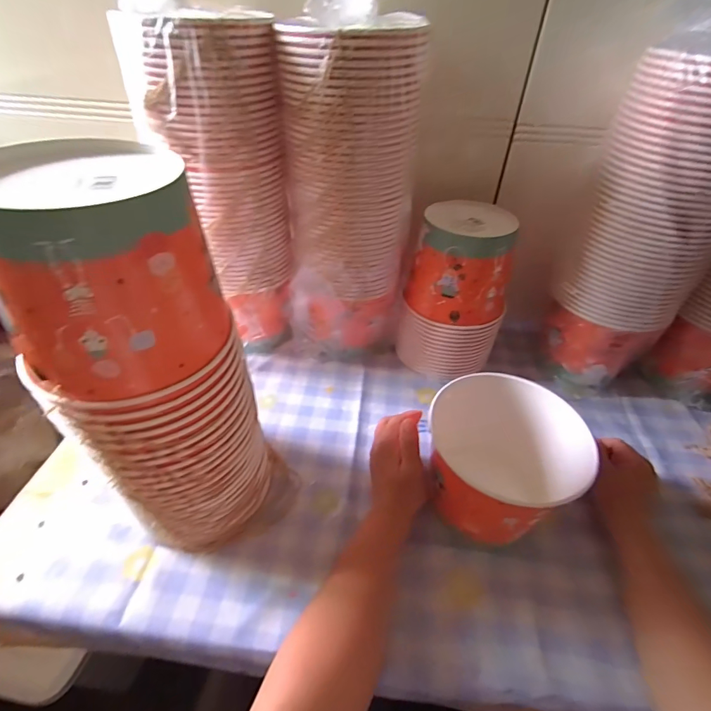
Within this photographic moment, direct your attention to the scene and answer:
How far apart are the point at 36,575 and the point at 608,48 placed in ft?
2.903

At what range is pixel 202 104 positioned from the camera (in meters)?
0.399

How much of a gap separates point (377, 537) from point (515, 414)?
8.76 inches

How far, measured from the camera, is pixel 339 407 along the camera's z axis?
594 mm

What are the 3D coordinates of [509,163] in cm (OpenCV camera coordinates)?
(25.3, -31.6, 63.8)

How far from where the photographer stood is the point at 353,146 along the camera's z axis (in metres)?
0.429

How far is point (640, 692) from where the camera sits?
0.361m

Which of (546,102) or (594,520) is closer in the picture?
(594,520)

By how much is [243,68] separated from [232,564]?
0.531 m

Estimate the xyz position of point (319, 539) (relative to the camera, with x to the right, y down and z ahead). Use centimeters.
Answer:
(-4.1, 20.9, 44.2)

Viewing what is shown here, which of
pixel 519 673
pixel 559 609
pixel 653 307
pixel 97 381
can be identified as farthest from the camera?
pixel 653 307

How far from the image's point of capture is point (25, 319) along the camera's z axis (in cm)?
24.1

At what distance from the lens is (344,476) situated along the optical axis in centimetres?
50.6

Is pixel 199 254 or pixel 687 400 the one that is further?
pixel 687 400

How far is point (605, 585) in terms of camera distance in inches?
16.49

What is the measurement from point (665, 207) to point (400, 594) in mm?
519

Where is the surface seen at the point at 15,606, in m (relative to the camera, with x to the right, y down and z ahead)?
(-0.339, 0.251, 0.388)

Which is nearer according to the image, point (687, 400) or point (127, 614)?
point (127, 614)

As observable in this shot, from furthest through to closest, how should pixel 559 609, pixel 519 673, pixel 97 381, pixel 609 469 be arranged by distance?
pixel 609 469
pixel 559 609
pixel 519 673
pixel 97 381

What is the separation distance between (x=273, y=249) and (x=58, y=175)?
32.2 cm

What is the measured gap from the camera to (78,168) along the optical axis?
270 mm

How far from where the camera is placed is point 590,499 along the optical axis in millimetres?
458

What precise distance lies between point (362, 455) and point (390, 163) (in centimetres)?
36.8
